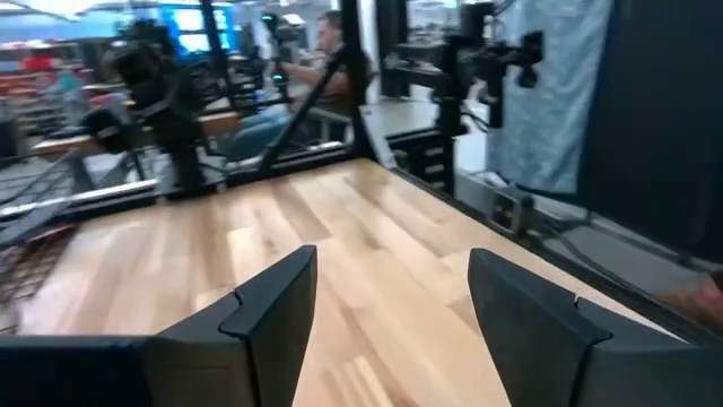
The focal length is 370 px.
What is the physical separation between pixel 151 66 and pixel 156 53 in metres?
0.027

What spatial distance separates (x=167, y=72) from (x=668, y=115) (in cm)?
196.6

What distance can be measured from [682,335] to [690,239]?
1854 mm

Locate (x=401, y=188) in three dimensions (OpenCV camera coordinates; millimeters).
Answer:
(61, -30, 595)

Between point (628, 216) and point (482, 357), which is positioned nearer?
point (482, 357)

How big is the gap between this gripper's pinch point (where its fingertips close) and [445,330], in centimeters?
22.0

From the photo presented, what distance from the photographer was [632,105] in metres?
1.746

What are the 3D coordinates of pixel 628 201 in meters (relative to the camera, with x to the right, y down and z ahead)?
(1.387, -0.025, 1.898)

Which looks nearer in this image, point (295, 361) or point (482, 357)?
point (295, 361)

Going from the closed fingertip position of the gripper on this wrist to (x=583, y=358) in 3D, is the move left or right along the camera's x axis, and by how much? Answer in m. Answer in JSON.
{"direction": "right", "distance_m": 0.026}

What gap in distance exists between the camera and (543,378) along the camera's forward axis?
7.0 centimetres

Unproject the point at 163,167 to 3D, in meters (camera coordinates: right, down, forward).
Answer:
(-0.399, -0.077, 0.724)

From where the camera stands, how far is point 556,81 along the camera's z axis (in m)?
2.105

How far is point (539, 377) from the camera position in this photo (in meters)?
0.072

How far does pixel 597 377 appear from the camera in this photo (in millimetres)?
56

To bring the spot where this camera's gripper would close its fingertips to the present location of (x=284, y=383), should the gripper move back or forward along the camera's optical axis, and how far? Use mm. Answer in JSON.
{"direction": "back", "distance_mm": 30}

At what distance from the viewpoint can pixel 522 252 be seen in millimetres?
402

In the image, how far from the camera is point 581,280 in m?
0.342

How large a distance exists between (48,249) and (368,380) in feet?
1.760

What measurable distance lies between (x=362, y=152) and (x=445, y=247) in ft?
1.429

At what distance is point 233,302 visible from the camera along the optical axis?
72mm

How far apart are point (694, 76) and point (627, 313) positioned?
1739 millimetres

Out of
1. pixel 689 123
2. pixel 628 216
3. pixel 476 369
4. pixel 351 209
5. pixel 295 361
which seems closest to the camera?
pixel 295 361

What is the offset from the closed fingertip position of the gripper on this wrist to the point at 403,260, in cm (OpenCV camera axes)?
(3.4, 4.0, 29.4)

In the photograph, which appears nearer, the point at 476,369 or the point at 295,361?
the point at 295,361

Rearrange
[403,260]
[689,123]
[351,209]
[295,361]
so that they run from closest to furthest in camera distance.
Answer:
[295,361] < [403,260] < [351,209] < [689,123]

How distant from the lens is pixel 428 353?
0.931 ft
